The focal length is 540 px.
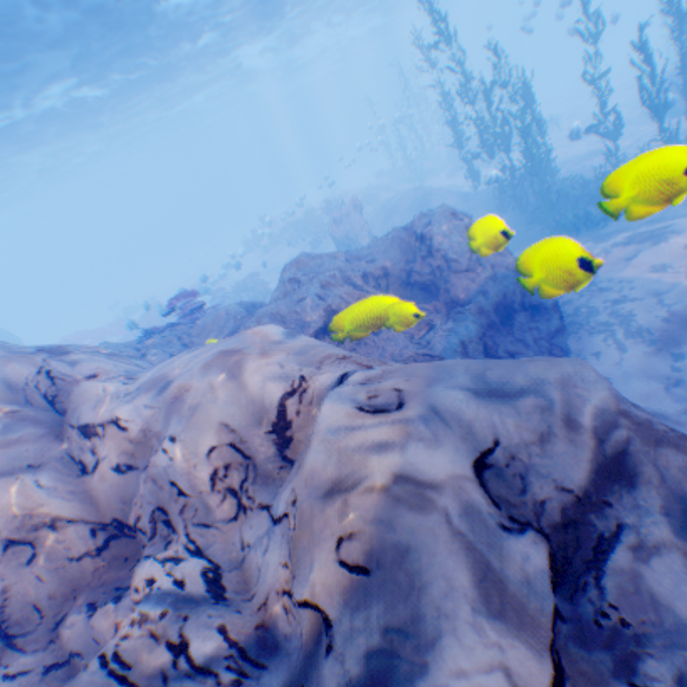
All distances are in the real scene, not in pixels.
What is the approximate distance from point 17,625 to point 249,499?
2550mm

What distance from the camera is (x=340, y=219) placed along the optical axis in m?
23.2

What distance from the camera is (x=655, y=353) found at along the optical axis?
883 centimetres

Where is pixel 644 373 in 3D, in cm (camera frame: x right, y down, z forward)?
(486, 50, 860)

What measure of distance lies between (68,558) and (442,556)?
3748 millimetres

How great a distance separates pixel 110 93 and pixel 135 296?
23.1m

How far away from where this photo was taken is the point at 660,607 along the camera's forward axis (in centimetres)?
286

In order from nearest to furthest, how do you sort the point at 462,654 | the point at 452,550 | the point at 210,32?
the point at 462,654 → the point at 452,550 → the point at 210,32

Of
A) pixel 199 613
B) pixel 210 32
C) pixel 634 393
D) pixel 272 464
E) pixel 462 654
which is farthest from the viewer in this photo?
pixel 210 32

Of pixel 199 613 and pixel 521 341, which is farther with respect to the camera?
pixel 521 341

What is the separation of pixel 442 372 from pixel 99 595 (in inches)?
143

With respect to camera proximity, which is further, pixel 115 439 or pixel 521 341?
pixel 521 341

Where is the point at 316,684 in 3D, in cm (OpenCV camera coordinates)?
(-13, 171, 266)

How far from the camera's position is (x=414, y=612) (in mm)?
2597

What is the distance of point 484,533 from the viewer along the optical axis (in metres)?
2.80

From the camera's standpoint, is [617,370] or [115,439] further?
[617,370]

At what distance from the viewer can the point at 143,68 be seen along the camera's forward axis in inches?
1163

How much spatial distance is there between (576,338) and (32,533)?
8642 millimetres

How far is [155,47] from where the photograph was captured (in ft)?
88.6

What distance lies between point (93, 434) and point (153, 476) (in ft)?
3.82

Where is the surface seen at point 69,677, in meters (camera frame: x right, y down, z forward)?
(-2.26, 2.77, 4.44)

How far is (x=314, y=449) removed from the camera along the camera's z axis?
10.4 ft

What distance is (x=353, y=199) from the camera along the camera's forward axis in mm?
22904
